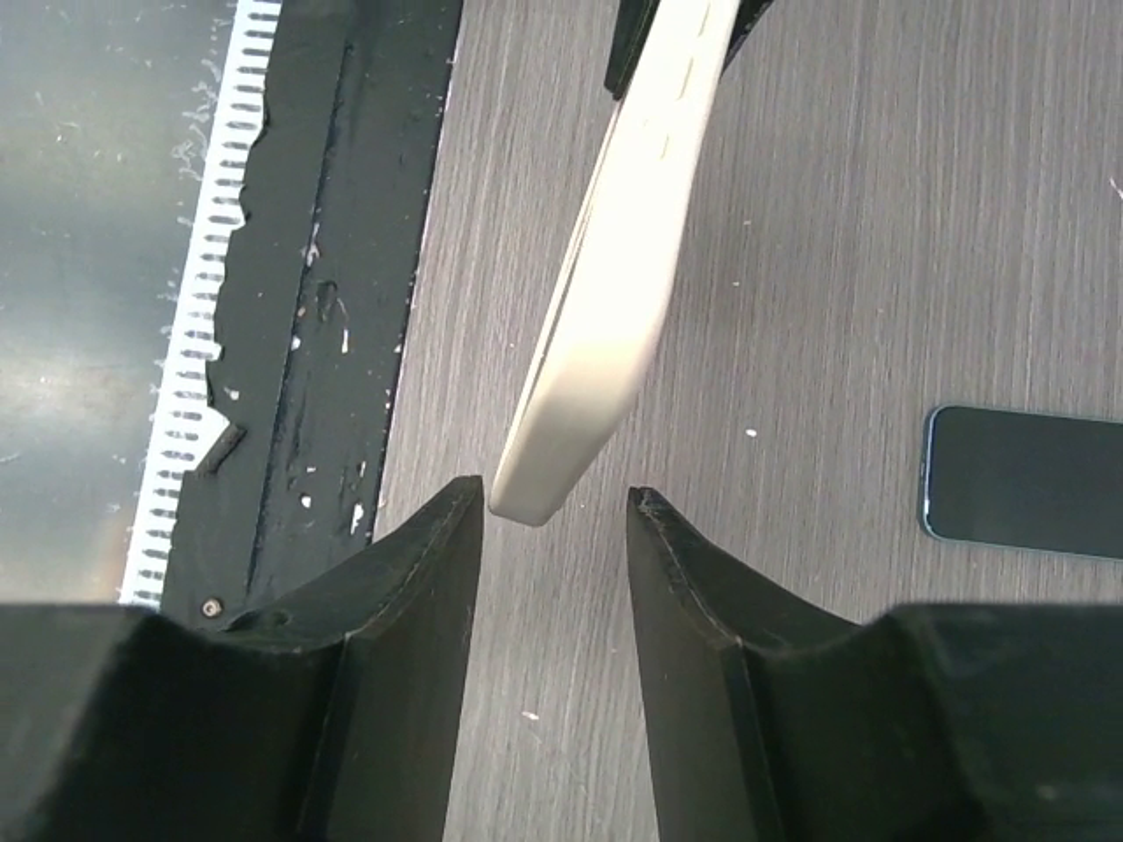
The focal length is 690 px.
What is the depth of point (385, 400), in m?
0.367
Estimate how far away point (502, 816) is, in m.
0.347
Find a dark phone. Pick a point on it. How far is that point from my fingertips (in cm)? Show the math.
Where the fingertips would meet: at (551, 503), depth ≈ 14.9 cm
Dark phone: at (1023, 481), depth ≈ 34.9 cm
Ahead = object depth − fingertip depth = 34.9 − 14.9 = 20.0 cm
Right of the fingertips ≈ 23.9 cm
Down from the fingertips ≈ 1.4 cm
Straight-line distance = √(ahead² + right² + down²) = √(20.0² + 23.9² + 1.4²) = 31.2 cm
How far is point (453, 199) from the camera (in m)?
0.376
